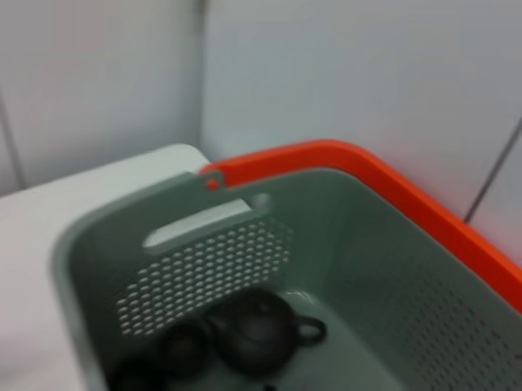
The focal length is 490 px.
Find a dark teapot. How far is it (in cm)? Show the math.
Pixel: (256, 326)
Endpoints: (244, 290), (285, 363)
Span in the image = sqrt((285 - 244)^2 + (363 - 290)^2) = 84 px
Real span ≈ 7.3 cm
Depth = focal length * real span / span in the image = 490 * 7.3 / 84 = 42.6 cm
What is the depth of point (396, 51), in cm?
38.8
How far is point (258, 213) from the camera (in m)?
0.410
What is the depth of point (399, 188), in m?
0.369
